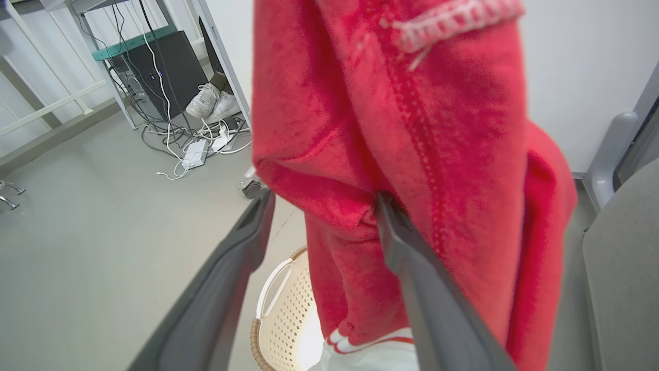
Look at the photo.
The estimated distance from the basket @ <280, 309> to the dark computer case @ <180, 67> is 1739 mm.
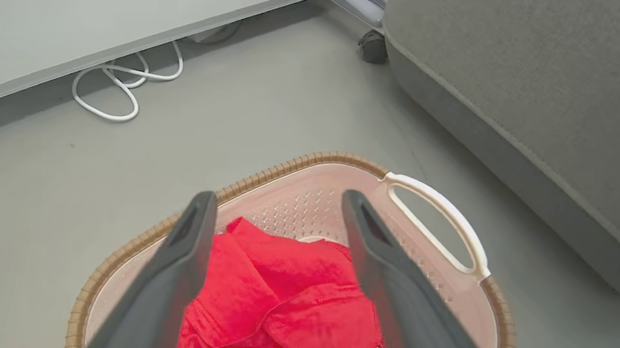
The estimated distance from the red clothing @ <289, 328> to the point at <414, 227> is 141 mm.
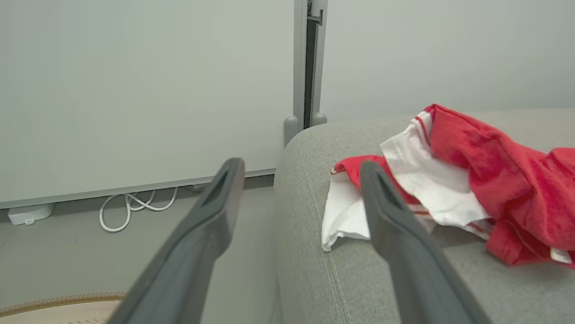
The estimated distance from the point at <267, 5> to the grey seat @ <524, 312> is 652 mm.
